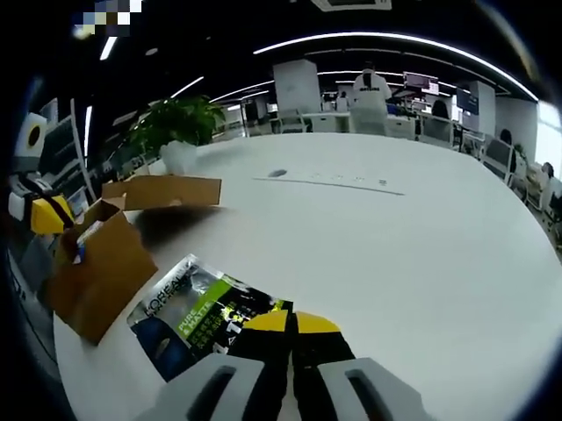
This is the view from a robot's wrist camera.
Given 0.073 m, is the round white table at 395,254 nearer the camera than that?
No
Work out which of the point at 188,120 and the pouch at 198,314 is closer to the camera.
The pouch at 198,314
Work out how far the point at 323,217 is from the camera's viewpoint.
0.234 m
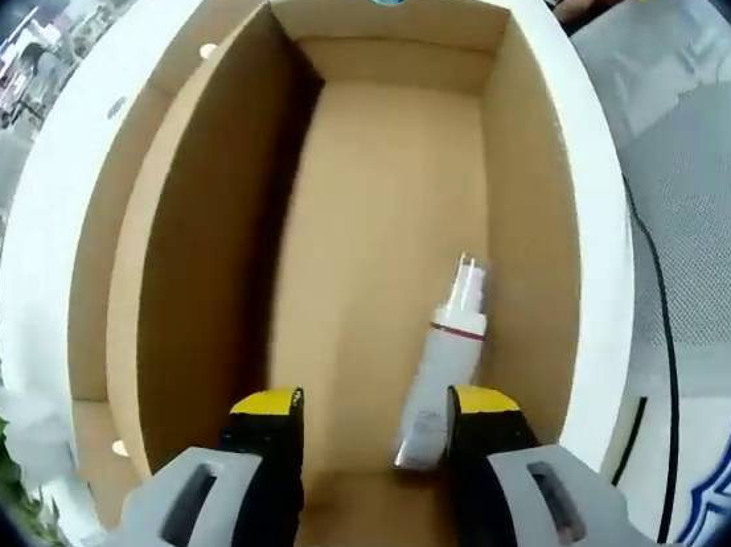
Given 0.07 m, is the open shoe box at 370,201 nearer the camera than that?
No
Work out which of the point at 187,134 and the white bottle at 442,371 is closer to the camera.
The point at 187,134
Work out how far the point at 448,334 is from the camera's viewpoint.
0.132 m
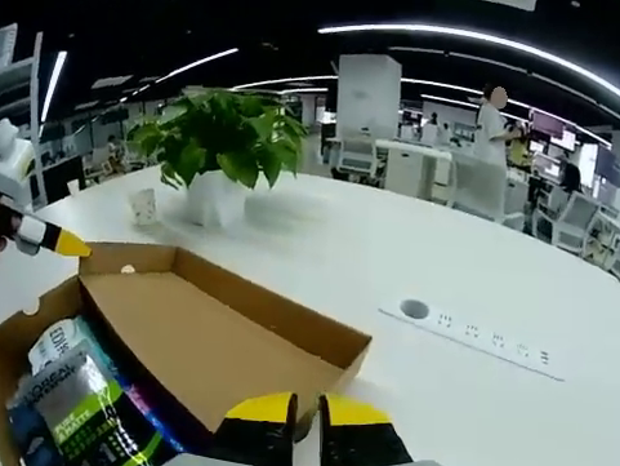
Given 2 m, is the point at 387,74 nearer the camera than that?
No
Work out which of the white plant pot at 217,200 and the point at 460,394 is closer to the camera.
The point at 460,394
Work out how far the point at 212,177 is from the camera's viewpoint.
0.519 m
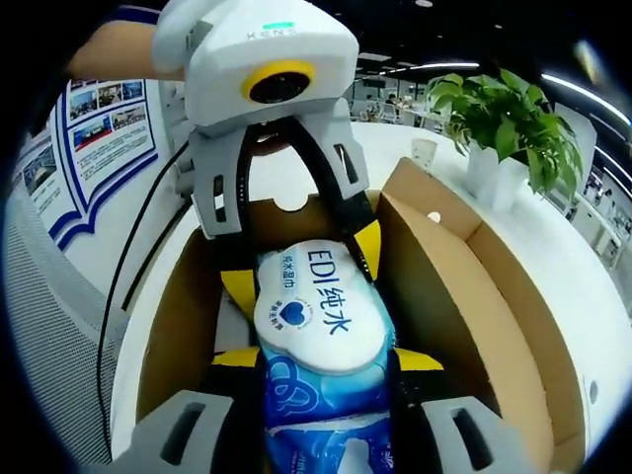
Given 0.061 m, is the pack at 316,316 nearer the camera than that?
No
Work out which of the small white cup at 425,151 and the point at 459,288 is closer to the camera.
The point at 459,288
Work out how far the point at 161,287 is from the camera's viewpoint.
0.202 m
